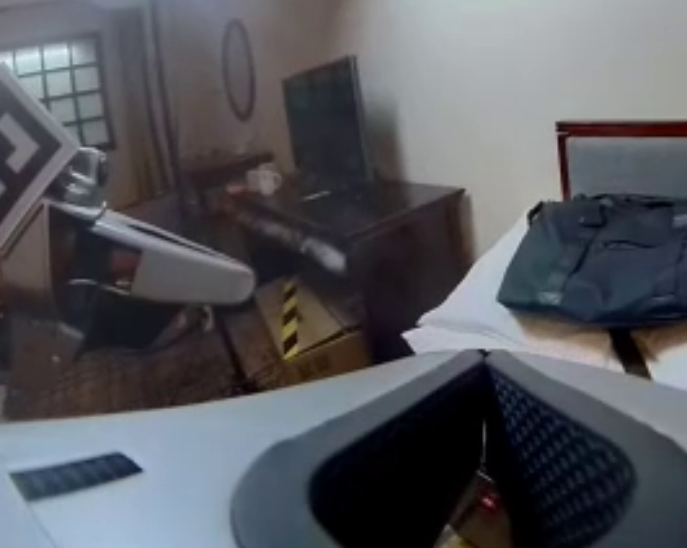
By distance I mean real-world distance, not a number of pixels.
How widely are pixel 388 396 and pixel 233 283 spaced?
6.95 inches

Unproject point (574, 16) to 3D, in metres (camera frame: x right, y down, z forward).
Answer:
(0.504, -0.575, 0.645)

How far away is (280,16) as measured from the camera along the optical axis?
1.99 meters

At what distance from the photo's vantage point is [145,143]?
3.78 m

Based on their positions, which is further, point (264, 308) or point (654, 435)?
point (264, 308)

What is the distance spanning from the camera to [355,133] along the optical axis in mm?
1263

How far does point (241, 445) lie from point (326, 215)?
3.999 feet

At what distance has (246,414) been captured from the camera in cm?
9.2

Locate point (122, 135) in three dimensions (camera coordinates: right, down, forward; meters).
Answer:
(-2.254, -1.207, 3.752)

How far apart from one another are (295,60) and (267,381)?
1.60 metres

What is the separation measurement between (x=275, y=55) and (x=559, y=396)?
2571 mm

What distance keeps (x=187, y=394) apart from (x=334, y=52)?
1624mm

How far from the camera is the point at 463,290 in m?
0.85

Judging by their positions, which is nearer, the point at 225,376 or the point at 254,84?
the point at 225,376

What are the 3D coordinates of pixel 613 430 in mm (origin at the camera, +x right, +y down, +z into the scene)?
(50, 35, 67)

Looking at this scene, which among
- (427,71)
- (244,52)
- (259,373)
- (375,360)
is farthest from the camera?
(244,52)

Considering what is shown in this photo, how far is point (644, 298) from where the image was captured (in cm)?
47.3

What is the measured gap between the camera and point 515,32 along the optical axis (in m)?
0.80

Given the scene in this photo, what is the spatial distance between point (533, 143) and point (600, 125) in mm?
217

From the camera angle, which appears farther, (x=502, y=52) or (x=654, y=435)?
(x=502, y=52)

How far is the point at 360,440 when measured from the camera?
0.08 metres

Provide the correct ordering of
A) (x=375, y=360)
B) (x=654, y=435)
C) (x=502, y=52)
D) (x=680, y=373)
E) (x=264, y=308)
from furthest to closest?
1. (x=264, y=308)
2. (x=375, y=360)
3. (x=502, y=52)
4. (x=680, y=373)
5. (x=654, y=435)

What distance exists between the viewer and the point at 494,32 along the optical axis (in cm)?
85.6
